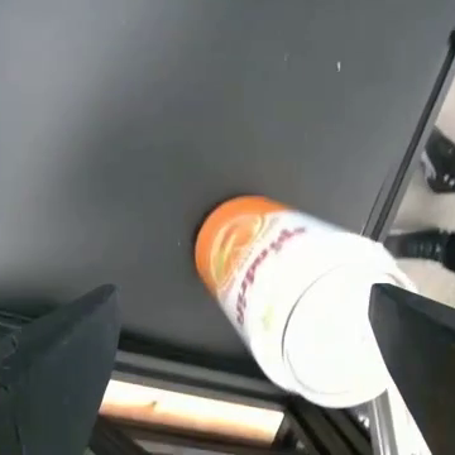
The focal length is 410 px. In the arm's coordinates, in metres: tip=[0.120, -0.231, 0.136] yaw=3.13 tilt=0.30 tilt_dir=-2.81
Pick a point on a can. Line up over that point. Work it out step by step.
Can: at (288, 271)
Going straight down, the gripper lands at: (158, 210)
Gap right in the image ≈ 0.027 m
Gap up in the image ≈ -0.003 m
Image right, in the arm's axes = (cos(yaw), sin(yaw)) = (cos(3.13), sin(3.13)) = (-1.000, 0.012)
Image up, in the arm's axes = (-sin(yaw), cos(yaw)) = (-0.012, -1.000)
Move = gap right * image right + gap up * image up = 0.027 * (-1.000, 0.012) + (-0.003) * (-0.012, -1.000) = (-0.027, 0.003) m
Goal = tip + move = (0.120, -0.231) + (-0.027, 0.003) = (0.093, -0.228) m
Distance to move = sqrt((-0.027)^2 + 0.003^2) = 0.027 m
Lined up before moving (within 0.02 m)? 0.027 >= 0.02, so no
